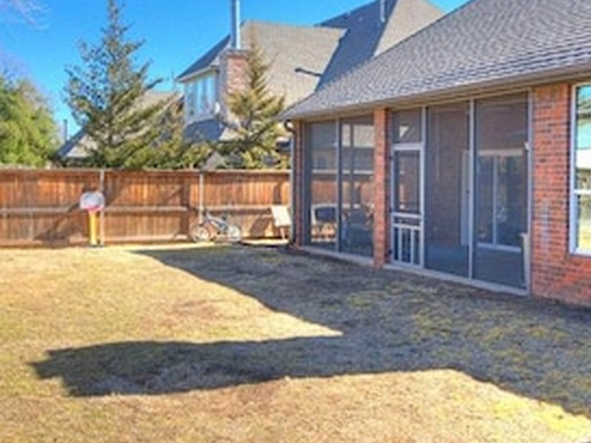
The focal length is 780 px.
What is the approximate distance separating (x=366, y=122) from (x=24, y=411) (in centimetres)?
1083

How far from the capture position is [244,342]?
7.55 meters

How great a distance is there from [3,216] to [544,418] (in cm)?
1541

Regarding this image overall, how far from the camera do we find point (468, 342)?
743cm

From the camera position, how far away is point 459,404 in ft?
17.7

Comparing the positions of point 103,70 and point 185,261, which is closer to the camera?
point 185,261

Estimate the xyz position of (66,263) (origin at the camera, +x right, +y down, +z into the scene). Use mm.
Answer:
(-4403, 826, 14755)

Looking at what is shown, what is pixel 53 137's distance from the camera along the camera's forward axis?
35169 mm

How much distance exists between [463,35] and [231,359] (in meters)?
8.89

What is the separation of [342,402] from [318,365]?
1.11m

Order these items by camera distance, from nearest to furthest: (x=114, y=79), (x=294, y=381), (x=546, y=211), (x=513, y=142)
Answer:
(x=294, y=381), (x=546, y=211), (x=513, y=142), (x=114, y=79)

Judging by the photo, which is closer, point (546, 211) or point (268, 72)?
point (546, 211)

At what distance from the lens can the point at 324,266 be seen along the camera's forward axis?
46.5 ft

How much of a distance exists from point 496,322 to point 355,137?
7656 millimetres

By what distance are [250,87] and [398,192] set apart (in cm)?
1441

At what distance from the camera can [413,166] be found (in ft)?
43.3

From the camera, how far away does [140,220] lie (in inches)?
754

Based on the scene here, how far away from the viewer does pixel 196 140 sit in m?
27.8

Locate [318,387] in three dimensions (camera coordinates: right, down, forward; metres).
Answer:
(0.17, 1.27, 5.87)

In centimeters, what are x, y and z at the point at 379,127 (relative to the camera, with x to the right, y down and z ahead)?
(144, -162, 1362)

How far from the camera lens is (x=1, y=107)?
3134cm

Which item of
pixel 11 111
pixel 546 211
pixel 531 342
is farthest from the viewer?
pixel 11 111
